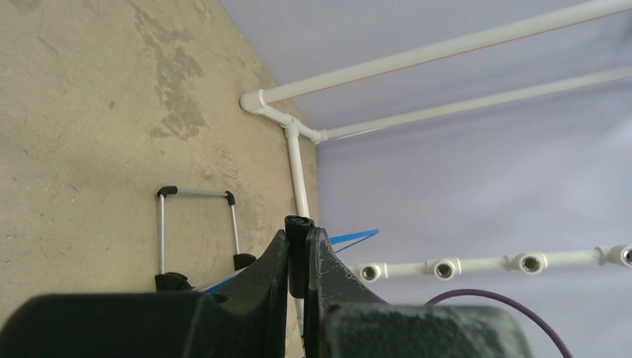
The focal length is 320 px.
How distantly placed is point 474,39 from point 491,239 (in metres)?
0.50

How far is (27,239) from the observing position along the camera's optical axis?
0.25 m

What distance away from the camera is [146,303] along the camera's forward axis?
0.108 ft

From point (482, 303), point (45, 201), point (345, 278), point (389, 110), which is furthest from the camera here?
point (389, 110)

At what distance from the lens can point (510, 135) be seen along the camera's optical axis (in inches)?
33.06

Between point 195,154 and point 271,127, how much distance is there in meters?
0.28

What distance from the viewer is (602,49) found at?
0.75 meters

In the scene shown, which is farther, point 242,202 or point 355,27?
point 355,27

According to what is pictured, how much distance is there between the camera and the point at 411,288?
798 millimetres

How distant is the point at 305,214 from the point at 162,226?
406 millimetres

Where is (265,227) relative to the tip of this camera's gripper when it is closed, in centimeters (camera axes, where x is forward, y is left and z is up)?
(46.0, 9.7, -6.3)

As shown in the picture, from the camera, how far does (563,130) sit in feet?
2.60

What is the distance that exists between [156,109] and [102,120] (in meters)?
0.08

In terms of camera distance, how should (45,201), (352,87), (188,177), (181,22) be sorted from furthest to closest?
(352,87) > (181,22) > (188,177) > (45,201)

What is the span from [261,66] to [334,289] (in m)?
0.72

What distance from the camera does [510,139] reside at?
0.84 meters

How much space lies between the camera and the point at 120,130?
34.6cm

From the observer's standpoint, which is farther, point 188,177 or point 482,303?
point 482,303

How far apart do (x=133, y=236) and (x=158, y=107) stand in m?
0.17

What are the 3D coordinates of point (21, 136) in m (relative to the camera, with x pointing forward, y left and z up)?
(0.258, 0.243, 0.037)

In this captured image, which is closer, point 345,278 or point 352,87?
point 345,278

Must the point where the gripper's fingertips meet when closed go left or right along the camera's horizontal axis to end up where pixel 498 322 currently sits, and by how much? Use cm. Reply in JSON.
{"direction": "right", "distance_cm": 2.6}

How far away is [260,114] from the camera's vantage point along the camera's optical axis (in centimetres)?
63.1

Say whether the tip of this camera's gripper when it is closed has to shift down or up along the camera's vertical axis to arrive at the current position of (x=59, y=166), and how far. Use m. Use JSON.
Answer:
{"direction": "up", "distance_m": 0.038}

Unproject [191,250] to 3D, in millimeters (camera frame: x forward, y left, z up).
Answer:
(413, 167, -89)

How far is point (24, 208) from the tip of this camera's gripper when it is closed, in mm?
249

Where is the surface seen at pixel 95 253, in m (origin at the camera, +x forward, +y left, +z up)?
(0.295, 0.211, -0.066)
